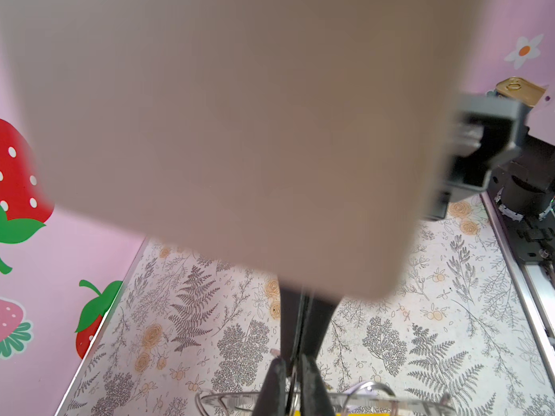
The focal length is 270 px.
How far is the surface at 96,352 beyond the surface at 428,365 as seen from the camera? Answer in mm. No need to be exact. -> 177 mm
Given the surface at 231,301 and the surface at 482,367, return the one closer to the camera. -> the surface at 482,367
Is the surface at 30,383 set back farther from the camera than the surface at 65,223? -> no
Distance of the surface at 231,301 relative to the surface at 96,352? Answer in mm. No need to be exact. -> 271 mm
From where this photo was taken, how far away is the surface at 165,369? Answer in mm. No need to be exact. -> 450 mm
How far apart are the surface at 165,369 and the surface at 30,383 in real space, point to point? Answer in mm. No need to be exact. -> 222 mm
